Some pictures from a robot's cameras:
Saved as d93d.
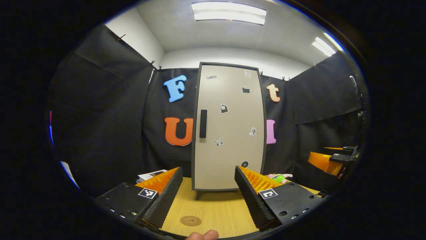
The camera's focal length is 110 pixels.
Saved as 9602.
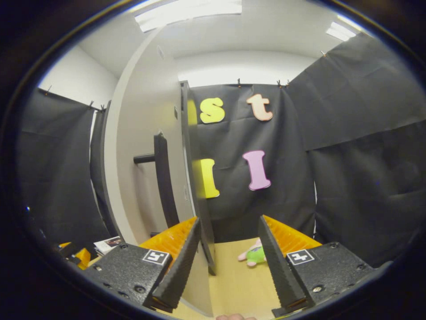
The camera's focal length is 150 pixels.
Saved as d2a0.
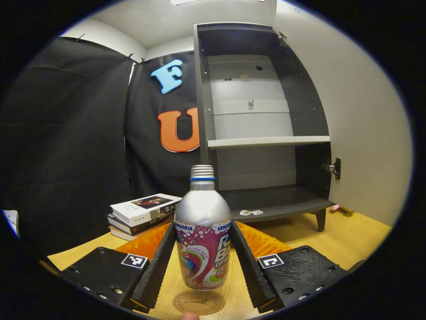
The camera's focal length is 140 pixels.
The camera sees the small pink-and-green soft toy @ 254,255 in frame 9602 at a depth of 530 millimeters.
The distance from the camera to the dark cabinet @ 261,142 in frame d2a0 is 292 millimeters.
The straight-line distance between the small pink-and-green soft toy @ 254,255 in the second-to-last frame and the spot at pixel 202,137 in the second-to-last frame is 955 millimeters.
